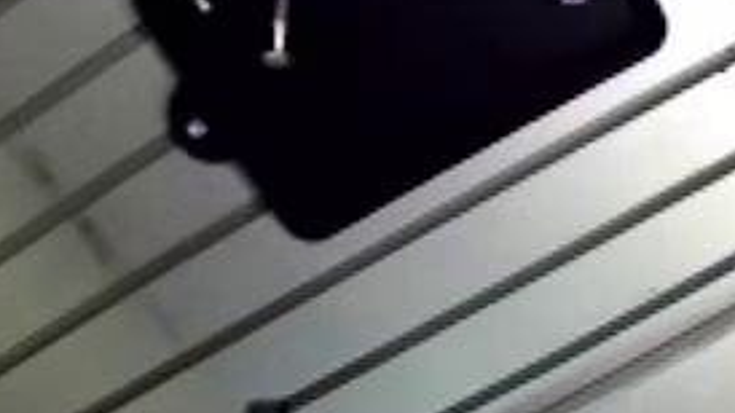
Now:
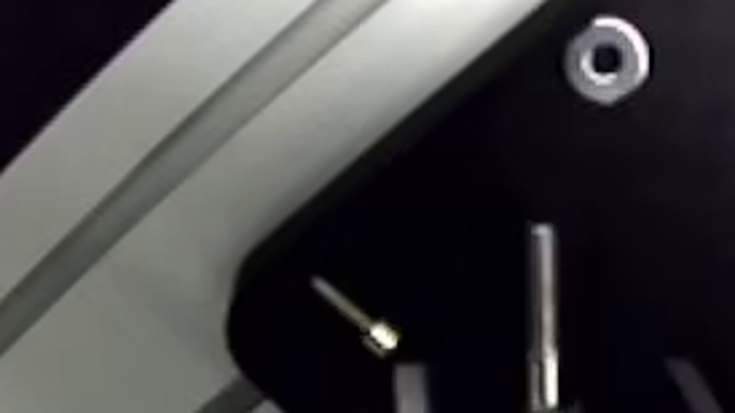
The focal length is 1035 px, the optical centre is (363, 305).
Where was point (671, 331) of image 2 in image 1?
[350, 32]
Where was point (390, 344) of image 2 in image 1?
[206, 8]
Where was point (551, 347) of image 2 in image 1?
[281, 21]
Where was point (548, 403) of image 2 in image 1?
[278, 47]
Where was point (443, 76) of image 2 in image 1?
out of view
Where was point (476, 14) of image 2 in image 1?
out of view
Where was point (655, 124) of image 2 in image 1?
out of view
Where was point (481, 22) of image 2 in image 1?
out of view
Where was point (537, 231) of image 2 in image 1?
out of view
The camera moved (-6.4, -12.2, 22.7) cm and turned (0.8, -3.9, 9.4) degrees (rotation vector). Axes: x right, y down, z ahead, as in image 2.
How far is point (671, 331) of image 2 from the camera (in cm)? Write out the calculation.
Match in image 1: (350, 32)
Lens distortion: too large to triangulate
Depth ≈ 22.6 cm
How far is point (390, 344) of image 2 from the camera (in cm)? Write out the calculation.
Match in image 1: (206, 8)
Lens distortion: too large to triangulate
Depth ≈ 21.7 cm
